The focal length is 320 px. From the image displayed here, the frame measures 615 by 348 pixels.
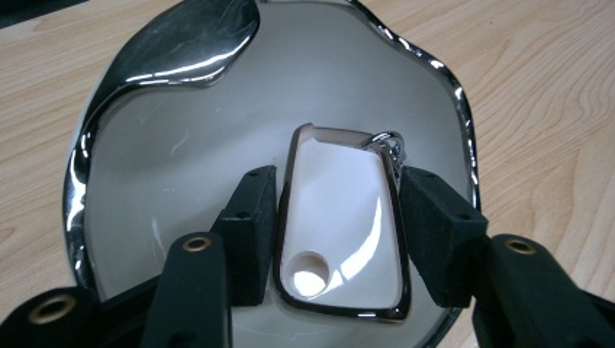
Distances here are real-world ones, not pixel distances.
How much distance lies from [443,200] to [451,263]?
1.6 cm

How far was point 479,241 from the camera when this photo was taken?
7.1cm

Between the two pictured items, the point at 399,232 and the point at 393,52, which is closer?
the point at 399,232

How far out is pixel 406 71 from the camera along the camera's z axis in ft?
0.40

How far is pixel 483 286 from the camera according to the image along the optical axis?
0.229 ft

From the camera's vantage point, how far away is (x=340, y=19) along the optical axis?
114 millimetres

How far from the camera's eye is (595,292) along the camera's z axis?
0.16 m

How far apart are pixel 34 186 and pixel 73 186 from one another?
15.8 centimetres

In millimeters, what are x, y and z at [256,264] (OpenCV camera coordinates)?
(-12, 22, 75)

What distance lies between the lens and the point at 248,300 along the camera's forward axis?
77 millimetres

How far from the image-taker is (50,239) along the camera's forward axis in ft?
0.55

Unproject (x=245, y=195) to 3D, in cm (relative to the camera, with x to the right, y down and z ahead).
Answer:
(-1.6, 0.6, 8.4)

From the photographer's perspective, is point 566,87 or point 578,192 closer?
point 578,192

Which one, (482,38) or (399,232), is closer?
(399,232)

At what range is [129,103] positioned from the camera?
2.81 inches

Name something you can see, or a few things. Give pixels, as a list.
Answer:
- dish (180,166)
- white fob (337,218)

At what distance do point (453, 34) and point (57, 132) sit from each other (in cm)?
30.1

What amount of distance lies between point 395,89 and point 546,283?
0.09 metres
